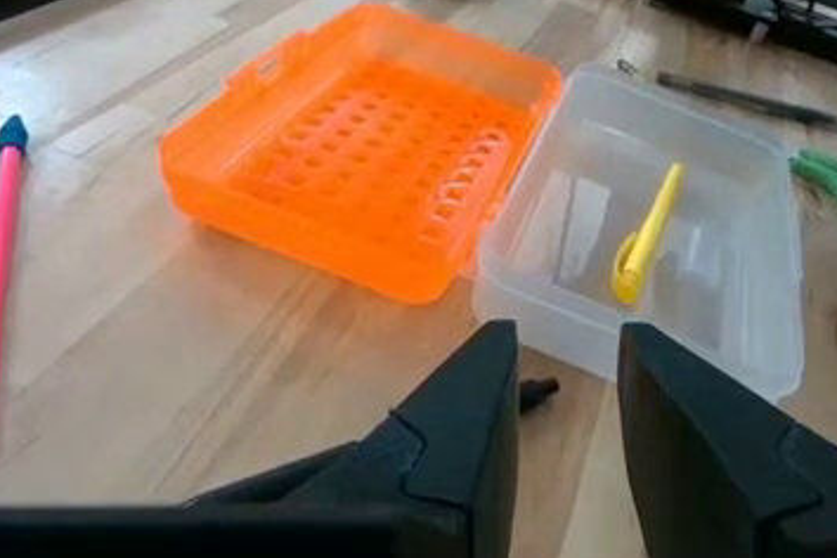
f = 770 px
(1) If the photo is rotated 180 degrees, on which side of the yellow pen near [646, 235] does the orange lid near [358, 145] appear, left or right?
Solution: right
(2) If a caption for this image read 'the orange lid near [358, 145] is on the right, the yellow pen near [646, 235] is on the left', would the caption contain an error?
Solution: yes
